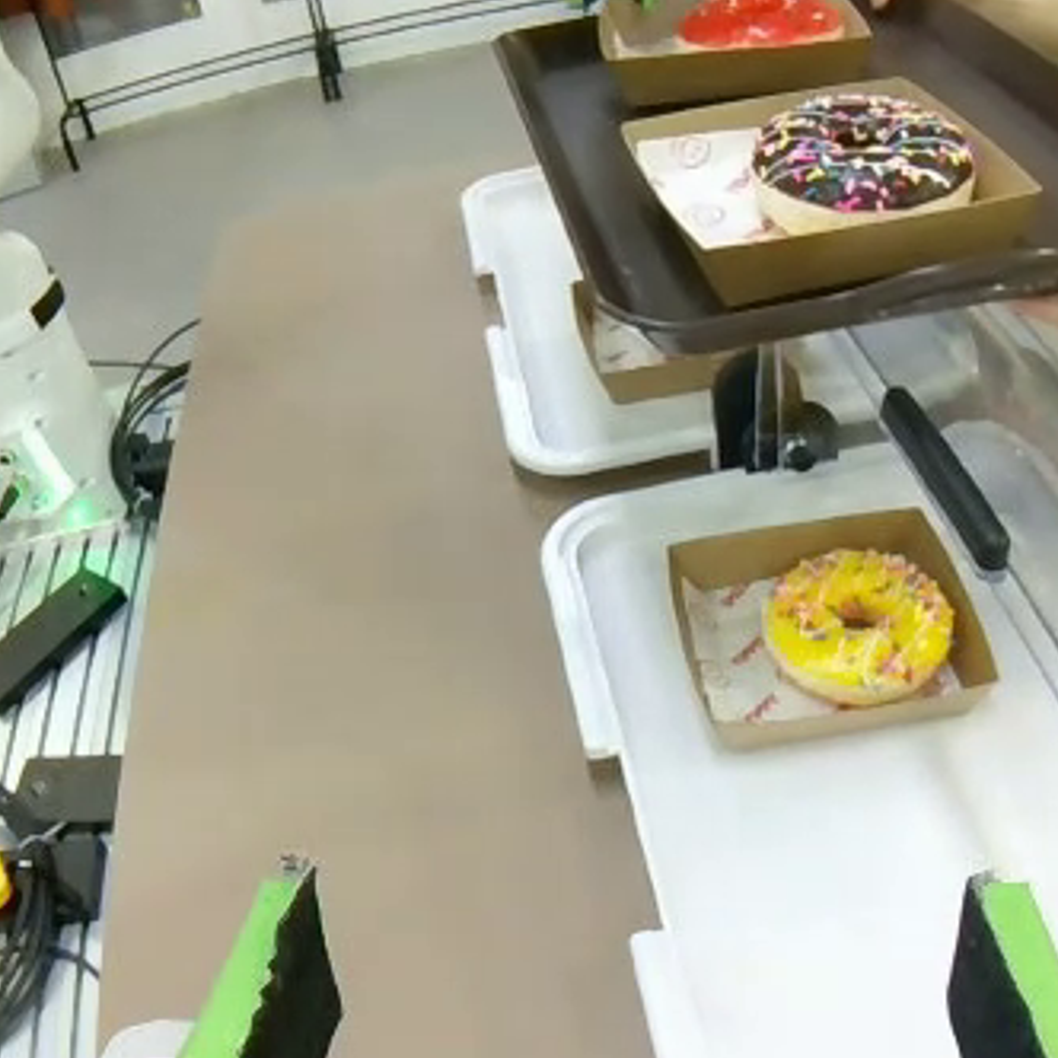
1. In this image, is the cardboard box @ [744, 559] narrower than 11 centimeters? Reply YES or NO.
NO.
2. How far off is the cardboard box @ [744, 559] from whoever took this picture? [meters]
It's roughly 0.622 meters from the lens.
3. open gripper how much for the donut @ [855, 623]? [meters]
Just about 0.092 meters.
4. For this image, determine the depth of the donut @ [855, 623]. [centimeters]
Approximately 56.7 centimeters.
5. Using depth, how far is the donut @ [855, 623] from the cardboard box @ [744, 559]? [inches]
Just about 3.2 inches.
